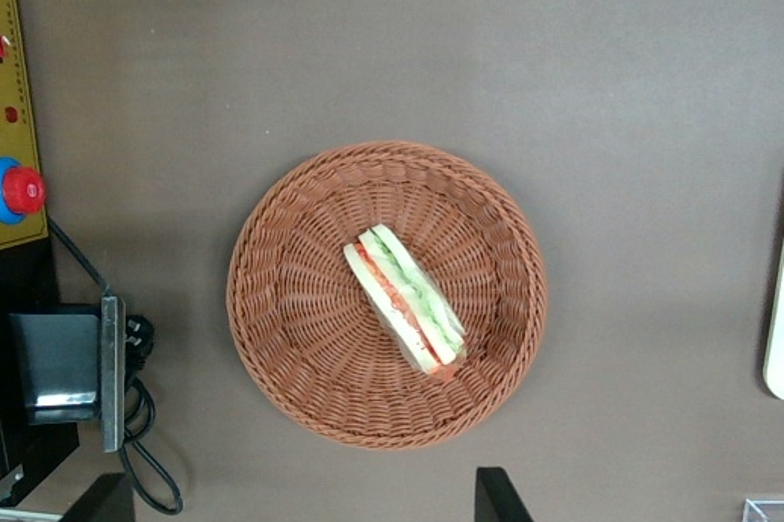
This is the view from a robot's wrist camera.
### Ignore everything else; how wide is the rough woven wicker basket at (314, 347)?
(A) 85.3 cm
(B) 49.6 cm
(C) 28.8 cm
(C) 28.8 cm

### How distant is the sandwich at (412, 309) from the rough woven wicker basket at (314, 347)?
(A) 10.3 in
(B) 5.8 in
(B) 5.8 in

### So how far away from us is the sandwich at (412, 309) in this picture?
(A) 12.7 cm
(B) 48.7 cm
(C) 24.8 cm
(B) 48.7 cm

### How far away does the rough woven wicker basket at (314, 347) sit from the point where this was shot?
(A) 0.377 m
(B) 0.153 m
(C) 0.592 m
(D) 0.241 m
(C) 0.592 m

